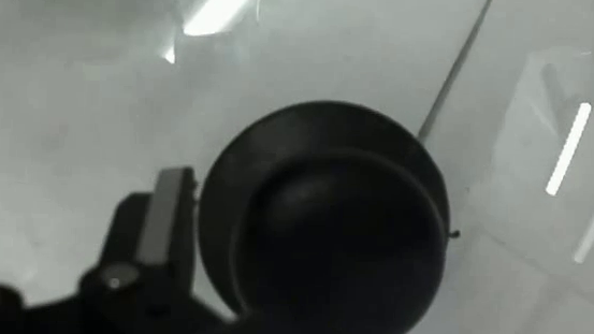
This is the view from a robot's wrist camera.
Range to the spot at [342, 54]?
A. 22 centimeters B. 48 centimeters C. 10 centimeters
A. 22 centimeters
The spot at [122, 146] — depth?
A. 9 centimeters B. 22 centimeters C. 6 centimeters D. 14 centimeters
B. 22 centimeters
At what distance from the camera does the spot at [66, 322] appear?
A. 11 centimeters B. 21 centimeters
A. 11 centimeters
